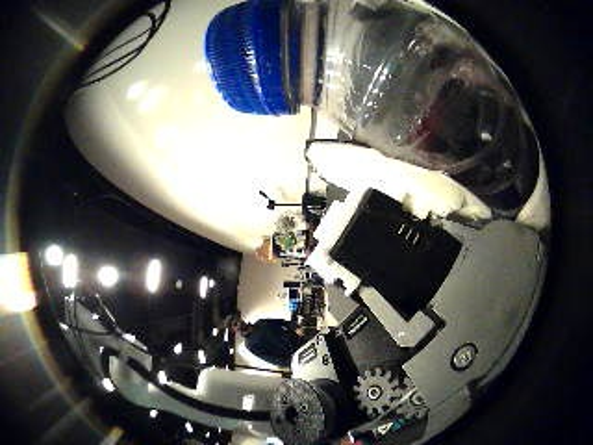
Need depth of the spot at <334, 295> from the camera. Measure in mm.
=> around 580 mm
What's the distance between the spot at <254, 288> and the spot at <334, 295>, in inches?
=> around 233.9 in
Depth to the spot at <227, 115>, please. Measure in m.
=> around 0.632 m
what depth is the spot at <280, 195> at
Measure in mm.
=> around 1409 mm
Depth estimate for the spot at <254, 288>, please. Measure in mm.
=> around 5603 mm
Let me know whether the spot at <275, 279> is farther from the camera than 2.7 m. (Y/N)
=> Y
